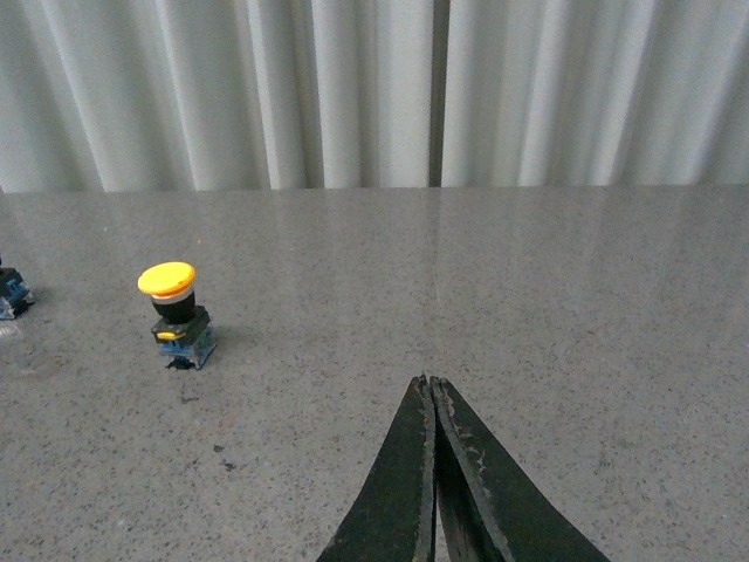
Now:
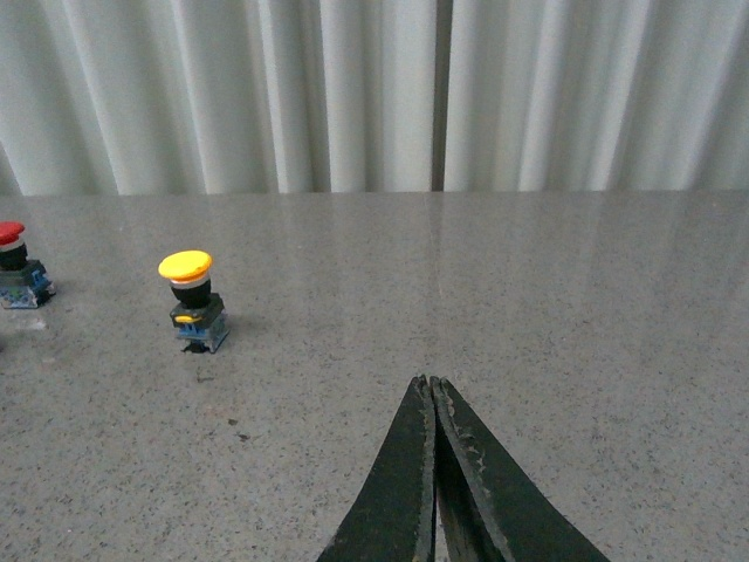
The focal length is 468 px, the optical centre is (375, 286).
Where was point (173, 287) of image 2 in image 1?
[154, 302]
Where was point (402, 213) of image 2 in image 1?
[398, 211]
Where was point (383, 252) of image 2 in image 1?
[378, 254]
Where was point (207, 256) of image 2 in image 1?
[190, 268]
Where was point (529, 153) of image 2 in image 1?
[530, 147]
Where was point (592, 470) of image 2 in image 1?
[600, 502]
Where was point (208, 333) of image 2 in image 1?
[193, 349]
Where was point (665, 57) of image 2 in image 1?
[672, 46]
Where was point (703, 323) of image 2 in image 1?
[713, 333]
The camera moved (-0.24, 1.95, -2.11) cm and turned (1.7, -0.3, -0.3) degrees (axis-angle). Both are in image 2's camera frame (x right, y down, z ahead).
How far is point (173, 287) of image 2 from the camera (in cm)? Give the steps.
Same point in image 1: (154, 302)
Lens distortion: small
With the camera's turn undone = (154, 302) rotated by (-1.7, 0.3, 0.3) degrees = (157, 315)
Parallax in y = 315 − 287 = 28 px
Pixels from centre = 315 − 286 = 29 px
Depth = (focal length × move down − pixels from centre × move ahead) ÷ parallax = (468 × 1.95 − 29 × (-2.11)) ÷ 28 = (912.6 − (-61.19)) ÷ 28 = 973.79 ÷ 28 = 34.8 cm
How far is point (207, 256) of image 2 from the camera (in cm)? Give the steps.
Same point in image 1: (190, 268)
Lens distortion: small
With the camera's turn undone = (190, 268) rotated by (-1.7, 0.3, 0.3) degrees = (193, 281)
Parallax in y = 281 − 256 = 25 px
Pixels from centre = 281 − 286 = -5 px
Depth = (focal length × move down − pixels from centre × move ahead) ÷ parallax = (468 × 1.95 − (-5) × (-2.11)) ÷ 25 = (912.6 − 10.55) ÷ 25 = 902.05 ÷ 25 = 36.1 cm
